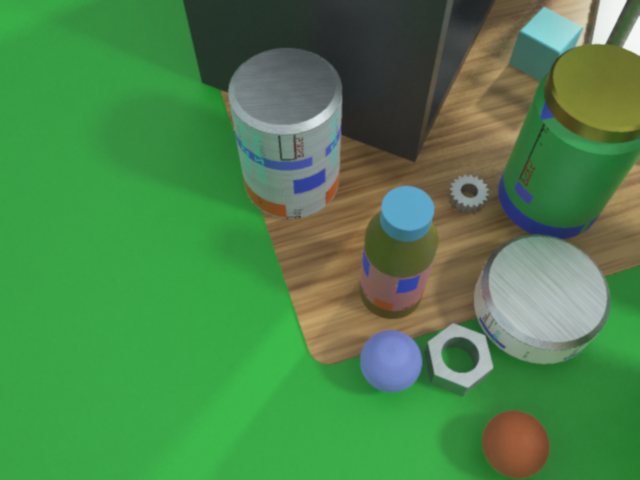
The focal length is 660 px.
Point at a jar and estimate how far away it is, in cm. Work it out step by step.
Position in the image: (574, 142)
Edges: (525, 119), (633, 163)
Size in the image = sqrt((633 - 525)^2 + (163 - 119)^2) = 117 px
Real size: about 7.2 cm
Depth = focal length * real size / size in the image = 660 * 7.2 / 117 = 40.6 cm
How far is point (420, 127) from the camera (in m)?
0.495
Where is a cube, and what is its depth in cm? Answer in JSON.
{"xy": [543, 42], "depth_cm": 54.4}
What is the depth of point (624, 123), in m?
0.386
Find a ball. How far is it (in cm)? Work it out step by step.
Position in the image: (391, 361)
Edges: (369, 339), (412, 382)
Size in the image = sqrt((412 - 369)^2 + (382 - 339)^2) = 61 px
Real size: about 3.8 cm
Depth = focal length * real size / size in the image = 660 * 3.8 / 61 = 41.1 cm
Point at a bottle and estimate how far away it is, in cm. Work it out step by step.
Position in the image: (398, 253)
Edges: (364, 242), (432, 262)
Size in the image = sqrt((432 - 364)^2 + (262 - 242)^2) = 71 px
Real size: about 4.3 cm
Depth = focal length * real size / size in the image = 660 * 4.3 / 71 = 40.0 cm
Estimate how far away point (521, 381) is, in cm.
44.5
